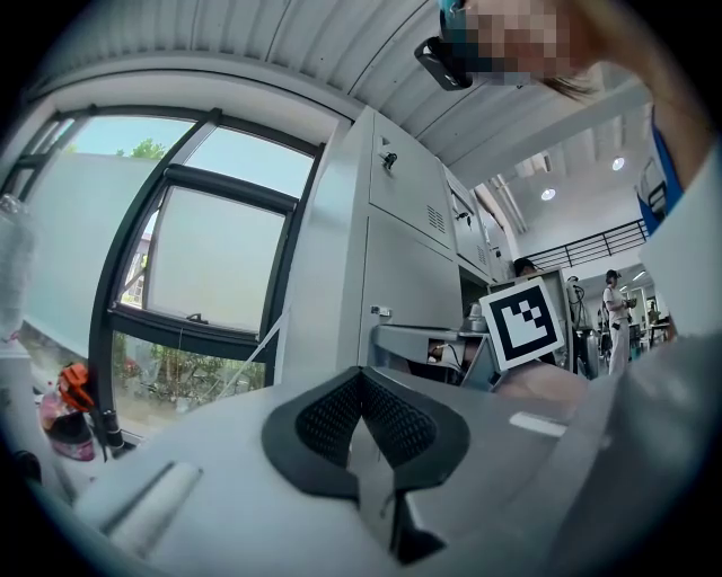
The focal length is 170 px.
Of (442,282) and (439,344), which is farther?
(442,282)

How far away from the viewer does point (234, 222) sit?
844mm

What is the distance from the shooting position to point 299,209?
3.277ft

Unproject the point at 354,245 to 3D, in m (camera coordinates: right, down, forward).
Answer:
(-0.009, -0.062, 0.252)

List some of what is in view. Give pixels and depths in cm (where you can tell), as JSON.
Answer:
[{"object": "grey locker bank", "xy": [406, 258], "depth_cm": 30.9}, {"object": "large window", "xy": [214, 271]}]

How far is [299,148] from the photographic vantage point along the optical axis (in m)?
1.140

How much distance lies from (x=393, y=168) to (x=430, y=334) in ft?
1.281

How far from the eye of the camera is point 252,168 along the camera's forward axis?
936 mm

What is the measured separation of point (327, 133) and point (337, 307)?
157.2 centimetres

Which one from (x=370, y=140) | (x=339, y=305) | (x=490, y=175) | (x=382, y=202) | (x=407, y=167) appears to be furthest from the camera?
(x=490, y=175)

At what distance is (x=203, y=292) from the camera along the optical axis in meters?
0.713

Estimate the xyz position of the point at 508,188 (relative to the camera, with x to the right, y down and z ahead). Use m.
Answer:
(4.191, -2.768, 3.536)

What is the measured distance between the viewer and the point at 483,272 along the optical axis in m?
0.527

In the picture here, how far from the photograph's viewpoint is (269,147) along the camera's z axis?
1.033 meters

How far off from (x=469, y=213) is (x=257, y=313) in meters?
1.109

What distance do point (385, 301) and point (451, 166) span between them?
2127mm

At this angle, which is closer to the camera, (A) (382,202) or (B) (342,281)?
(B) (342,281)

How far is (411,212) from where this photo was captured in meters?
0.353
